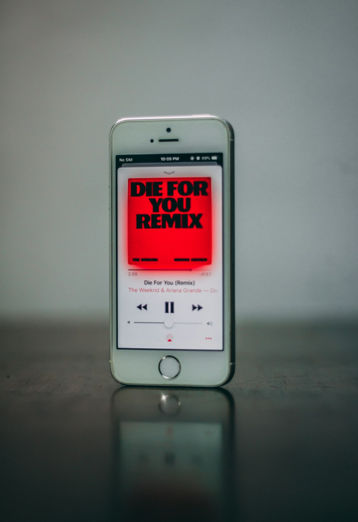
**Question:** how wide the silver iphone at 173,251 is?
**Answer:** Approximately 2.2 in

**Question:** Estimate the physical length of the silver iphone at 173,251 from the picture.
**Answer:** Approximately 4.9 in

